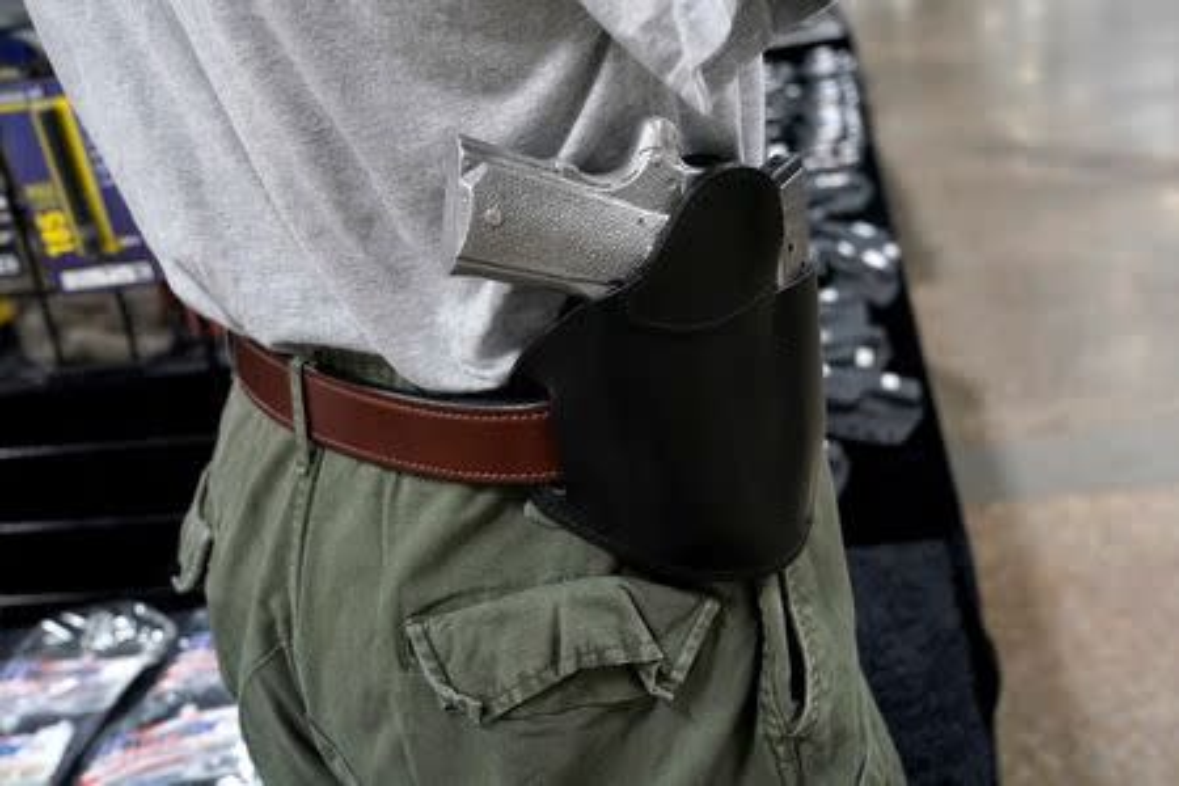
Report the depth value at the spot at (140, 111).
88.2 centimeters.
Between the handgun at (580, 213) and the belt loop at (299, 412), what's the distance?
19.9 centimeters.
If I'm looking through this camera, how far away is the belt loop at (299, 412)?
92.5 centimeters.
